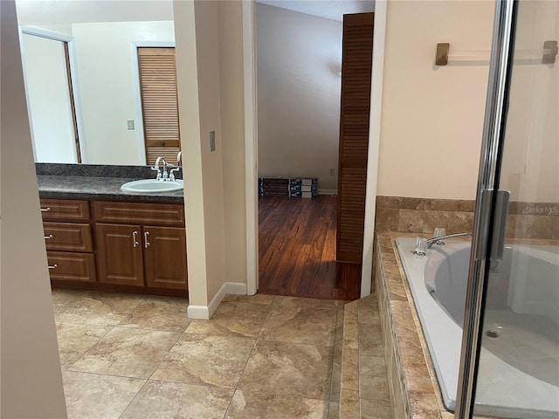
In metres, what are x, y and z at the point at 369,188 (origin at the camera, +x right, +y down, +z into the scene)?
(0.58, -0.13, 2.86)

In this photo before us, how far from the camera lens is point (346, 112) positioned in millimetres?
3525

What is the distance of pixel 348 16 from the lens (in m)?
3.43

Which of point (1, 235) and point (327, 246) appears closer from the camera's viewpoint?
point (1, 235)

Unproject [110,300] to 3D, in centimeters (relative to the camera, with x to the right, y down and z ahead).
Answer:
(-119, 64, 312)

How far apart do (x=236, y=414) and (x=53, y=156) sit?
102 inches

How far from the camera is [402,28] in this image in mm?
2598

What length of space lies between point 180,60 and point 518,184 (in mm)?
2012

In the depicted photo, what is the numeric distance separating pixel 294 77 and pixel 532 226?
595 centimetres

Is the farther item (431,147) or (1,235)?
(431,147)

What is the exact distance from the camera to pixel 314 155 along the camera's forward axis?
270 inches

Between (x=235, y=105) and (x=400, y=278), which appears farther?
(x=235, y=105)

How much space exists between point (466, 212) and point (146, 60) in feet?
8.09

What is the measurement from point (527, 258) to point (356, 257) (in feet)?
8.95

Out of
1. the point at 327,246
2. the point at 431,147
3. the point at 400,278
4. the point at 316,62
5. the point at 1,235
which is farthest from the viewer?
the point at 316,62

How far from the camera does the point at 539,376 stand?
3.67 feet

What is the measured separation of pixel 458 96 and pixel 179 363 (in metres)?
2.22

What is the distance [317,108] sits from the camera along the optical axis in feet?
22.0

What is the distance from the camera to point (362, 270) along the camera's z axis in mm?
2980

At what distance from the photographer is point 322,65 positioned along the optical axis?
653cm

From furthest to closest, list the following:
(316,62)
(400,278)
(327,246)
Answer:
(316,62) > (327,246) > (400,278)

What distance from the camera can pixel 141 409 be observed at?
2.04m

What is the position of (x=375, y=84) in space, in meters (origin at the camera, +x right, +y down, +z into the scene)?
(0.58, -0.76, 2.68)
